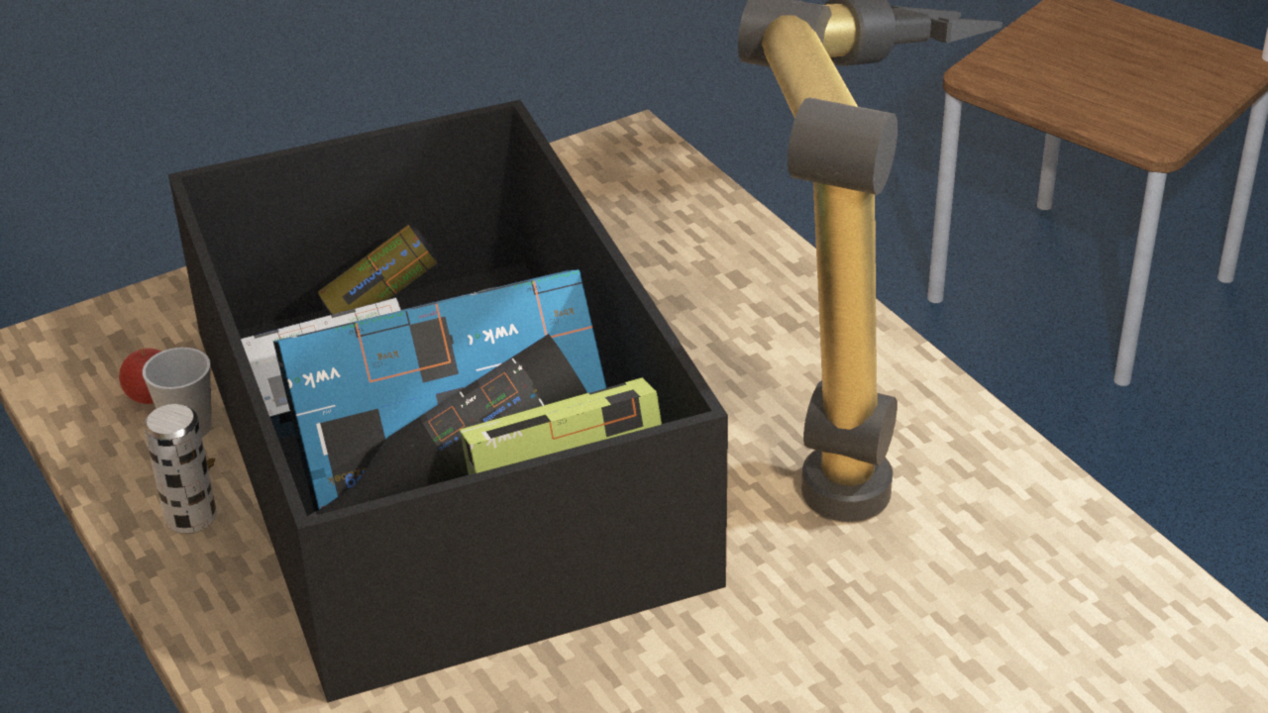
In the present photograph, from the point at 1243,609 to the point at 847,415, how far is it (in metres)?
0.421

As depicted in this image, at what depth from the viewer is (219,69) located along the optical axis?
431.4 centimetres

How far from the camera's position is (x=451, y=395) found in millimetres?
2001

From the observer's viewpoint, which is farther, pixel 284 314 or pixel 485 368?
pixel 284 314

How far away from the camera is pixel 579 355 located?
2.038 meters

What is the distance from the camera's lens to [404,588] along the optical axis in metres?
1.795

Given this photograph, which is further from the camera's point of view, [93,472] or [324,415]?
[93,472]

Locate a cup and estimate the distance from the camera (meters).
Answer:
(181,381), 2.153 meters

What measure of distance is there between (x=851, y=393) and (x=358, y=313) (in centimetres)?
56.0

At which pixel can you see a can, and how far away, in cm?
(380,272), 217.8 cm

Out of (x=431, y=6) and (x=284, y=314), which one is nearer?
(x=284, y=314)

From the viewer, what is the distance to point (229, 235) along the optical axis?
2.210 m

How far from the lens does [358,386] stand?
1975mm

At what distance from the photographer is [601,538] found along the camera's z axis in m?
1.849

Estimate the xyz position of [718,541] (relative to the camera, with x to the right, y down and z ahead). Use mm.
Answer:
(81, 177, 1910)

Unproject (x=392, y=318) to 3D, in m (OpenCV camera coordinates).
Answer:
(-0.240, -0.038, 1.983)

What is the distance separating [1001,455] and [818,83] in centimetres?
52.2

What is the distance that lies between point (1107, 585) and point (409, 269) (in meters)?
0.811

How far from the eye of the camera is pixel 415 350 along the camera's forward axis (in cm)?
199.0
